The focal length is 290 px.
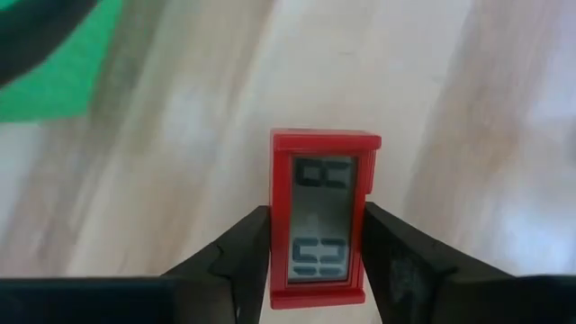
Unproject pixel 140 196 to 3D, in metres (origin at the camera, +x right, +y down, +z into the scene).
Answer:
(-0.067, 0.014, 0.130)

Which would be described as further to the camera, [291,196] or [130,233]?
[130,233]

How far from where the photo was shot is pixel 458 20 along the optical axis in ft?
0.473

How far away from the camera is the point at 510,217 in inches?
5.76

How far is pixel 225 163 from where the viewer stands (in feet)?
0.437

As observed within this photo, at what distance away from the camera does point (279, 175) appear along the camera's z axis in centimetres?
9.7

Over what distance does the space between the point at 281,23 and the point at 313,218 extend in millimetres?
92

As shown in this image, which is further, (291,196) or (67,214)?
(67,214)

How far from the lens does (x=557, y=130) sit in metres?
0.149

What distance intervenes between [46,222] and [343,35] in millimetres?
159

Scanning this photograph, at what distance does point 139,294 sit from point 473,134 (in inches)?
6.25

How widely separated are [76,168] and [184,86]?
0.196ft

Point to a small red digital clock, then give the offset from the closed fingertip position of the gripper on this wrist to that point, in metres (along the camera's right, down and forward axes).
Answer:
(324, 216), offset (0.002, -0.001, -0.008)

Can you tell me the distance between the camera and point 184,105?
0.132 m

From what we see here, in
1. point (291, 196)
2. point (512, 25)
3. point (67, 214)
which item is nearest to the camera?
point (291, 196)

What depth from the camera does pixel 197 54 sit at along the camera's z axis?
5.21 inches

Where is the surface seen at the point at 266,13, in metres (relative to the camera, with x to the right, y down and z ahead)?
(-0.011, -0.070, 0.135)

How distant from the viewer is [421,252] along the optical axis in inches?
2.65
